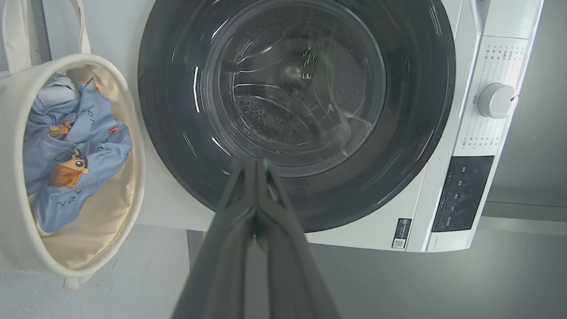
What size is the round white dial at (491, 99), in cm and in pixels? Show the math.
Actual size ≈ 6.0 cm
Edges: (478, 96), (516, 105)
Size in pixels = √((516 − 478)² + (105 − 96)²) = 39 px
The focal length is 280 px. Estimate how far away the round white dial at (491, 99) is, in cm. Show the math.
Distance = focal length × actual size / size in pixels = 280 × 6.0 / 39 = 43.1 cm
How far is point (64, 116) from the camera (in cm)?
40.9
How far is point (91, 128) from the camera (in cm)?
43.0
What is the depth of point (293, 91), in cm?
52.3
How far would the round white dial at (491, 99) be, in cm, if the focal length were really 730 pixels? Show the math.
Distance = focal length × actual size / size in pixels = 730 × 6.0 / 39 = 112.3 cm
